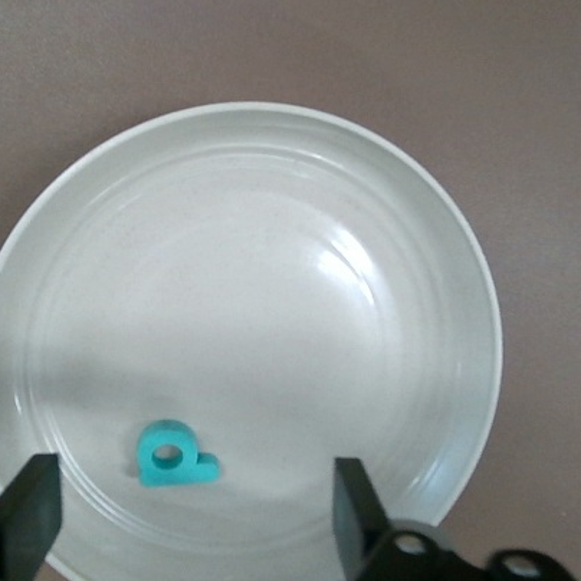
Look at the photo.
Q: For pointing straight at the beige plate near column 249, row 245, is the needed shift up or down in the camera frame?
A: Up
Q: gripper to the beige plate near column 249, row 245: go left or go right?
A: Right
